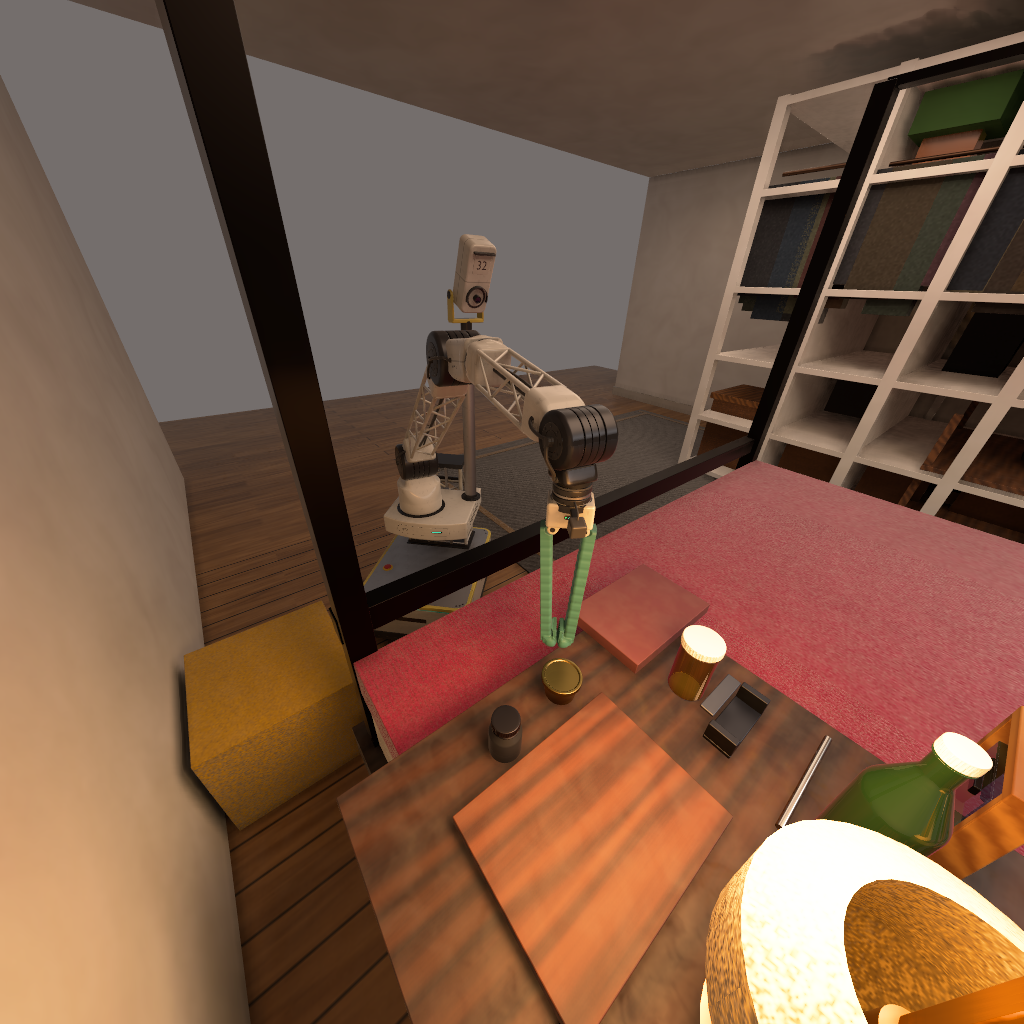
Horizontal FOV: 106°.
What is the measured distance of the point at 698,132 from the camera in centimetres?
341.6

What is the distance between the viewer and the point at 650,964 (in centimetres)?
46.4

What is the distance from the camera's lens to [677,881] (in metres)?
0.515

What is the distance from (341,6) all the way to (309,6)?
17.2 centimetres

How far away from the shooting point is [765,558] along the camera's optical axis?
1.399 meters

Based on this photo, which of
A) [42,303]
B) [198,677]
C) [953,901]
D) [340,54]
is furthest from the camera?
[340,54]

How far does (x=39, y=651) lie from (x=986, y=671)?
2.080m

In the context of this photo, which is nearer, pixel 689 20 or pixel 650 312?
pixel 689 20

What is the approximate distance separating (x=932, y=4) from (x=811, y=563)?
111.20 inches

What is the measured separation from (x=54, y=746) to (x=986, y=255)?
12.814ft

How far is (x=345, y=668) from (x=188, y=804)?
462mm

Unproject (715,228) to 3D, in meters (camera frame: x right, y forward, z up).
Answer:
(2.372, 4.448, 3.305)

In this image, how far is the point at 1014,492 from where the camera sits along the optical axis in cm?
216.8

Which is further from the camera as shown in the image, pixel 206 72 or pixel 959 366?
pixel 959 366

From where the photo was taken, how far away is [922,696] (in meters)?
0.934

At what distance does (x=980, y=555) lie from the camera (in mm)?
1458

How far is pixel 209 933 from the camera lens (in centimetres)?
84.8

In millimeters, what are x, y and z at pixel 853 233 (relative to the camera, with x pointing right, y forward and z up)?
(2115, 2363, 1725)

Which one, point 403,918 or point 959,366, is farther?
point 959,366

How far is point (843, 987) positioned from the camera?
0.261m

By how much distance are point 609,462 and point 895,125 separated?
102.17 inches

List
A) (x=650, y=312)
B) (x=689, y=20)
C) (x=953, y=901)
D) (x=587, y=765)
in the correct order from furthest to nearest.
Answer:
(x=650, y=312)
(x=689, y=20)
(x=587, y=765)
(x=953, y=901)

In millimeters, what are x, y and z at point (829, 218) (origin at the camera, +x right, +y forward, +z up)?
(1373, 1649, 1269)
